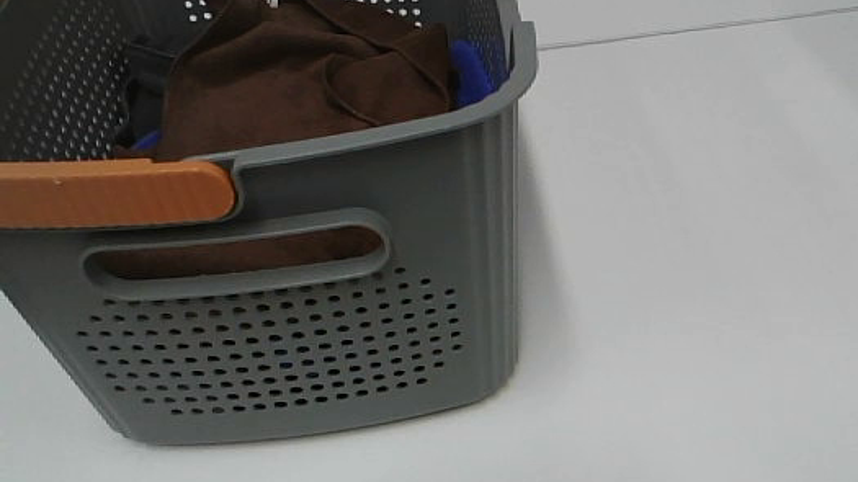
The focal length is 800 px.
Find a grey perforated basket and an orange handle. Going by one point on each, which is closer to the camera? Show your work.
Grey perforated basket: pixel (311, 347), depth ≈ 37.8 cm
Orange handle: pixel (116, 191), depth ≈ 28.5 cm
Compare the depths: 28.5 < 37.8
Closer: orange handle
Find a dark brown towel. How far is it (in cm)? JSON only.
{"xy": [304, 75], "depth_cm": 49.9}
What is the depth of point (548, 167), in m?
0.592
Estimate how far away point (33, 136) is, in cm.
40.7
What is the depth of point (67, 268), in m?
0.319
